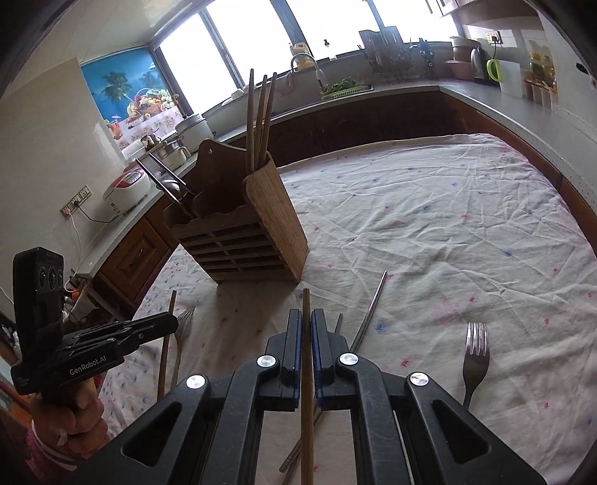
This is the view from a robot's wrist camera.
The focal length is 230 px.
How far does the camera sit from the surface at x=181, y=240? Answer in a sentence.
The surface at x=181, y=240 sits 0.272 metres from the camera.
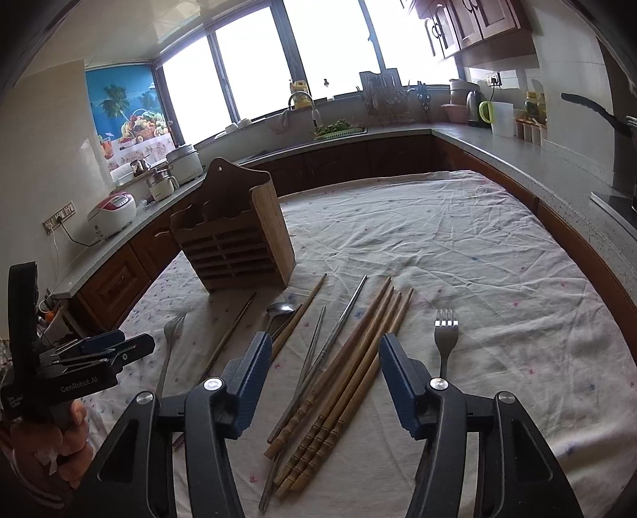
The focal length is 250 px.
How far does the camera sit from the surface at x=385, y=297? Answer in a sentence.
The surface at x=385, y=297 sits 0.269 metres from the camera.
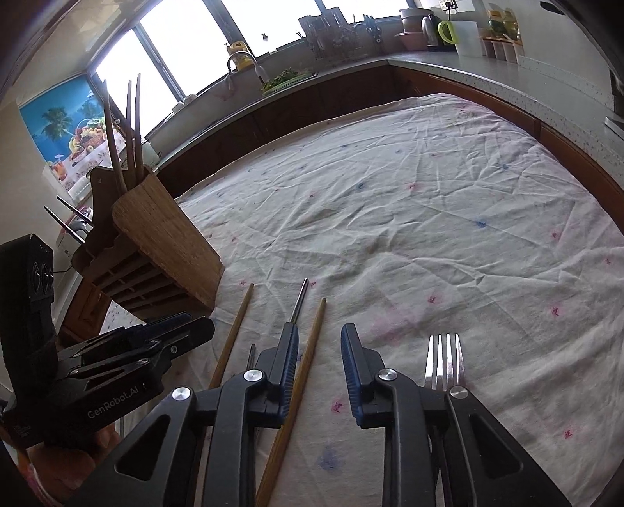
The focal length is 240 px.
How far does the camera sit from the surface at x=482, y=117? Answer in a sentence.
The surface at x=482, y=117 sits 0.248 metres from the camera.
